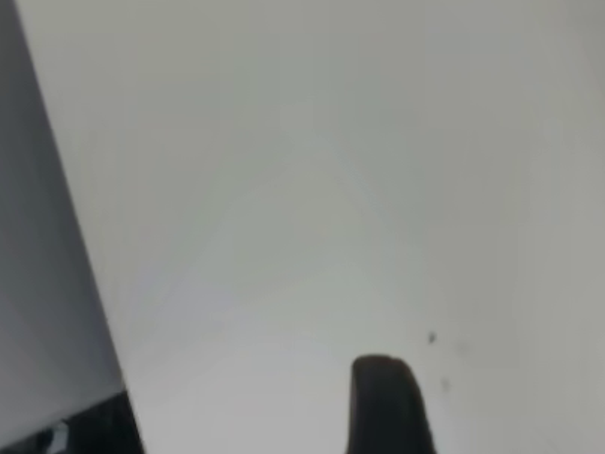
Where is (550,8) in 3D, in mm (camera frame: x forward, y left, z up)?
(363, -95, 85)

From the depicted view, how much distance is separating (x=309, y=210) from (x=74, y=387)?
0.28 meters

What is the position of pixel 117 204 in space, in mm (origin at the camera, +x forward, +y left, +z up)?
(537, 109, 13)

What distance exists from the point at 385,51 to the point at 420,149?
0.151 feet

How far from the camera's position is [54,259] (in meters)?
0.68

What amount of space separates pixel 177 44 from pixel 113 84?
5.7 centimetres

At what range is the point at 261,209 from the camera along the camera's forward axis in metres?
0.47

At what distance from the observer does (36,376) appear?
0.63 m

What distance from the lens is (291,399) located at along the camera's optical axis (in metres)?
0.48

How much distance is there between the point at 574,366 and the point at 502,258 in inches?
2.03

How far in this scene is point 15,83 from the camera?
0.71 meters

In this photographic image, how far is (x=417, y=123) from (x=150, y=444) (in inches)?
10.82

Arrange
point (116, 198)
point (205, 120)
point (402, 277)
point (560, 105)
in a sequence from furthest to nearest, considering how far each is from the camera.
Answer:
point (116, 198) → point (205, 120) → point (402, 277) → point (560, 105)

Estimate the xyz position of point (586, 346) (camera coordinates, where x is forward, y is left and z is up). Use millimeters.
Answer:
(380, -113, -48)

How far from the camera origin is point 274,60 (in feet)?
1.47

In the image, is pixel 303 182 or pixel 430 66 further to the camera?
pixel 303 182

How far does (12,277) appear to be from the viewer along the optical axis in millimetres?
649

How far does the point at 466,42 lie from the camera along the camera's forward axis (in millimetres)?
386

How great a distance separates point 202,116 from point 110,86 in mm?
74

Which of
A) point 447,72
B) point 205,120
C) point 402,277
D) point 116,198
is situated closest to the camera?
point 447,72

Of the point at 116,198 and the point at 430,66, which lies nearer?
the point at 430,66

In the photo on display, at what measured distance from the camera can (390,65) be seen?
1.343 feet
